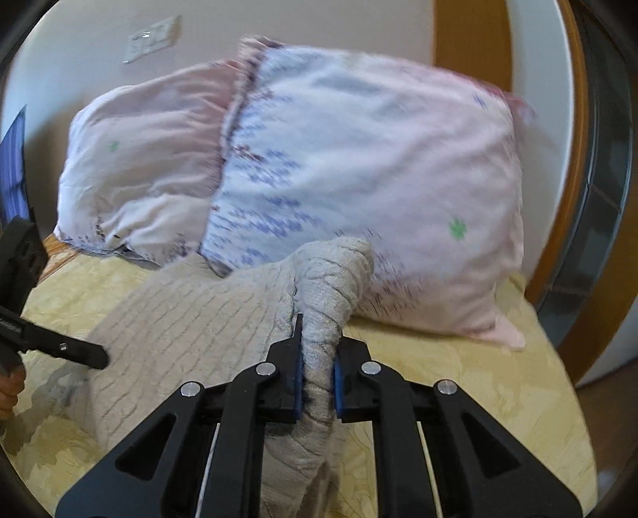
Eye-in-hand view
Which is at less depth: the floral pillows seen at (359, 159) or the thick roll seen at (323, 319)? Looks like the thick roll.
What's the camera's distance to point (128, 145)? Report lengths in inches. About 10.7 inches.
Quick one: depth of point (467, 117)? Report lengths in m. I'd say 0.224 metres.
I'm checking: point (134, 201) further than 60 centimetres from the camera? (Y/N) N
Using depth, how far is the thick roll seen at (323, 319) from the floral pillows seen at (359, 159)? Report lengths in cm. Approximately 18.7 centimetres.
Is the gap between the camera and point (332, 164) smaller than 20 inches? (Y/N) Y
